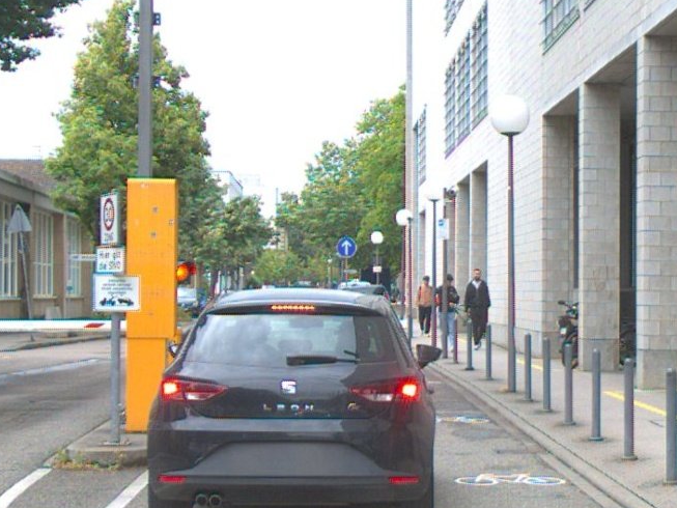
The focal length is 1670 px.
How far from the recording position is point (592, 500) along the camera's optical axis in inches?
468

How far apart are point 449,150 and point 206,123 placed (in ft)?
29.5

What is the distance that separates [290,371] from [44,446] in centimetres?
626

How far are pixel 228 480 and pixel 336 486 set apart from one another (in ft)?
1.99

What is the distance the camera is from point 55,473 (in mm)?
13354

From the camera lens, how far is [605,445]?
50.7ft

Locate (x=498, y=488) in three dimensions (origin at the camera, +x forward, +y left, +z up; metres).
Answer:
(12.55, -1.21, -1.69)

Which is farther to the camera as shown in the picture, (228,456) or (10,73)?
(10,73)

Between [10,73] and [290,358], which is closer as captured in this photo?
[290,358]

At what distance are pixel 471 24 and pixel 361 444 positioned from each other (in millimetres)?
41610

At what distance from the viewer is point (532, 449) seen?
51.5 ft

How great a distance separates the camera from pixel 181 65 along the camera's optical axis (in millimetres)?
60099

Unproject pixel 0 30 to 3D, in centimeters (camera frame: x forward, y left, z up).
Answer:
(3006, 588, 372)

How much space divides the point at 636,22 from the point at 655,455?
35.6 feet

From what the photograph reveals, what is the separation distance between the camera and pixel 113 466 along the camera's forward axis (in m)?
13.7

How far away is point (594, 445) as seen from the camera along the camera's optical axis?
50.8 feet

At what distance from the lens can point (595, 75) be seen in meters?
27.7

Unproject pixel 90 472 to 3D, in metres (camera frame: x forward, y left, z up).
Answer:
(13.47, 1.95, -1.65)

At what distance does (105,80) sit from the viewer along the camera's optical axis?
58.1 metres

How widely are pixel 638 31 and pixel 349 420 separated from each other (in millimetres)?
15241
